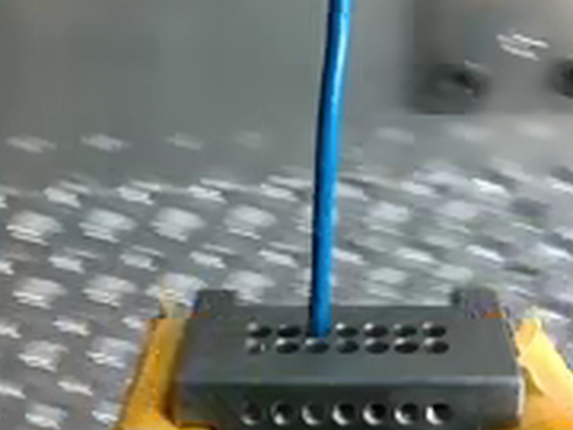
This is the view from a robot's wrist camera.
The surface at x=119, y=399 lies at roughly 28.9 cm from the camera.
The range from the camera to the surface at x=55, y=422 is 29.1 cm.
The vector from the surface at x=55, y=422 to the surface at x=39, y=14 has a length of 12.1 cm.
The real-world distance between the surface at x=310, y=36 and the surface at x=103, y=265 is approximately 8.7 cm.
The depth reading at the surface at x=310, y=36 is 25.2 cm.
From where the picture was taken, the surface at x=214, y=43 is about 25.3 cm away.
